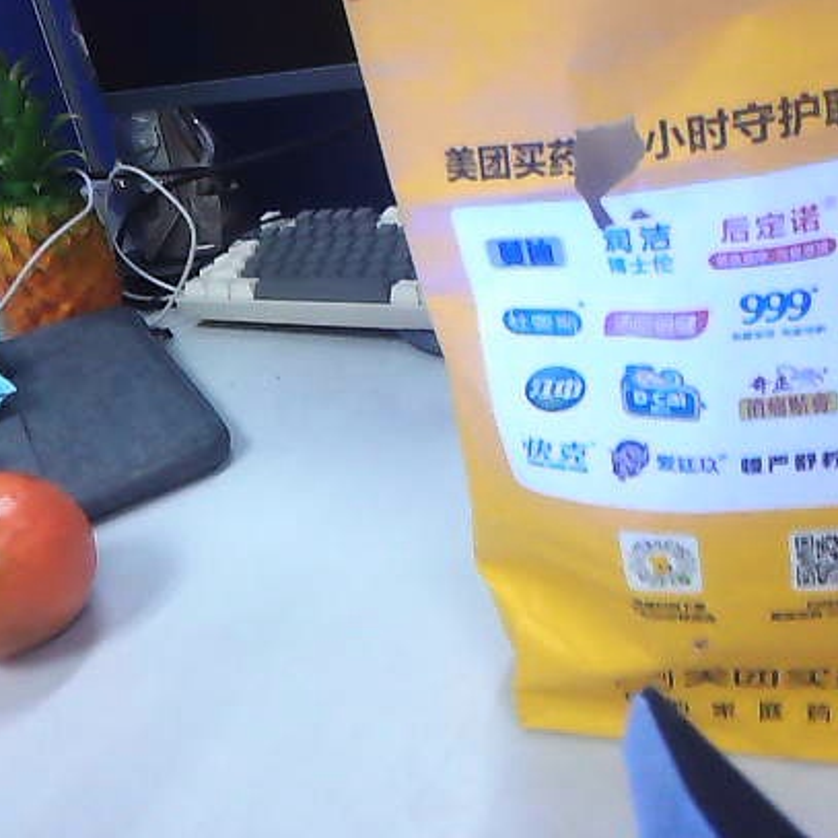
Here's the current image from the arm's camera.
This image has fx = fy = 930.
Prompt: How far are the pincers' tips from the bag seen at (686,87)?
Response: 15 centimeters

